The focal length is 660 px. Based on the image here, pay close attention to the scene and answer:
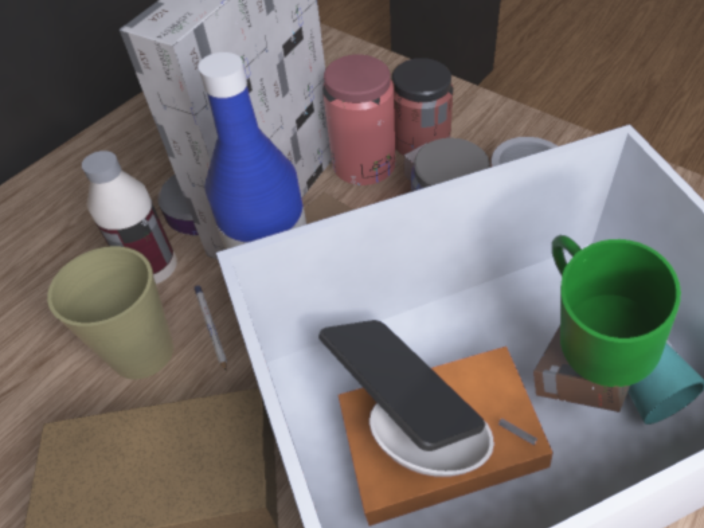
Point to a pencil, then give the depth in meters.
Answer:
(211, 327), 0.698 meters

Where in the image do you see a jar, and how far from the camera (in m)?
(421, 104), 0.766 m

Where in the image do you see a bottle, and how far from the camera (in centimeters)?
(126, 212), 66.2 centimeters

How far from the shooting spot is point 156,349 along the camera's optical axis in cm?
65.3

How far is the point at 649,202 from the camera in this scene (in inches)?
23.66

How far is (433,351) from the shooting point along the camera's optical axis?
662 mm

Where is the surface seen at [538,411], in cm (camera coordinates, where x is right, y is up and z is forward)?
(17.7, -14.0, 61.2)

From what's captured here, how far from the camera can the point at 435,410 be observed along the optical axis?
1.755 feet

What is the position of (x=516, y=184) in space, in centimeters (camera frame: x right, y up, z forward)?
(15.4, 7.4, 59.9)

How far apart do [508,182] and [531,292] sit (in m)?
0.157

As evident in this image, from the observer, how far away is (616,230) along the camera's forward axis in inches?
26.51

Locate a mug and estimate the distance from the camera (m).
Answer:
(614, 306), 0.537 m

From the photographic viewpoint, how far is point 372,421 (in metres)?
0.529

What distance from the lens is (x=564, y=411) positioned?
60.9cm

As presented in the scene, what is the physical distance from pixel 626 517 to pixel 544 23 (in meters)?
2.152

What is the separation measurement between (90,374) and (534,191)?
18.27 inches

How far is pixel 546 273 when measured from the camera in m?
0.710

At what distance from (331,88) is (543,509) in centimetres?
47.0
